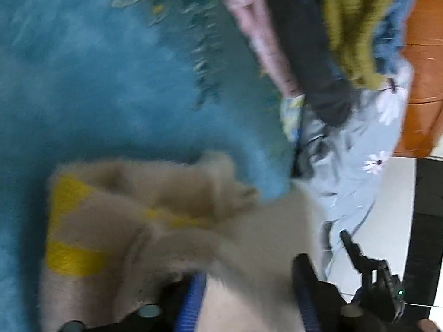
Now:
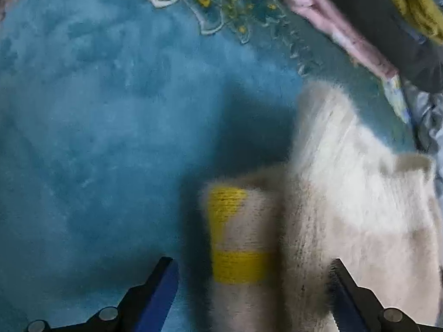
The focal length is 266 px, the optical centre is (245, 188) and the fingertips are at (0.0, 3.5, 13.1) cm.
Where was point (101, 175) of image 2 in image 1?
out of view
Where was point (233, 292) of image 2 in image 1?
[60, 283]
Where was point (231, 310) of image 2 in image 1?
[56, 299]
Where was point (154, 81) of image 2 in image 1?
[42, 45]
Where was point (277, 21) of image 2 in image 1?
[199, 11]
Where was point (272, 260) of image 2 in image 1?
[106, 261]
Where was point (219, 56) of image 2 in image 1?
[119, 32]
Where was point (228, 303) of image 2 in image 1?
[55, 291]
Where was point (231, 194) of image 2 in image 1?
[76, 188]
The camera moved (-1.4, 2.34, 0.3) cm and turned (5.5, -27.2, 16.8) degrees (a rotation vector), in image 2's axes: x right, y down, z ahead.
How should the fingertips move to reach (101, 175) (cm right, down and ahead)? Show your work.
Match in image 1: out of view, so can't triangulate
Depth ≈ 11.4 cm
Right of the camera ≈ -6.8 cm
Down from the camera ≈ -0.6 cm
Offset = (right, down, depth) - fingertips = (-6.8, -0.6, 11.4) - (0.0, 3.5, 13.1) = (-6.8, -4.1, -1.7) cm
Would closing now pinch that exact spot? no
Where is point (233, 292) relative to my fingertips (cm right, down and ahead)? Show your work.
Match in image 1: (60, 283)
Lens distortion: too large to triangulate
Depth ≈ 12.3 cm
Right of the camera ≈ -0.6 cm
Down from the camera ≈ 5.1 cm
Offset = (right, down, depth) - fingertips = (-0.6, 5.1, 12.3) - (0.0, 3.5, 13.1) = (-0.6, 1.6, -0.8) cm
Would closing now pinch that exact spot? maybe
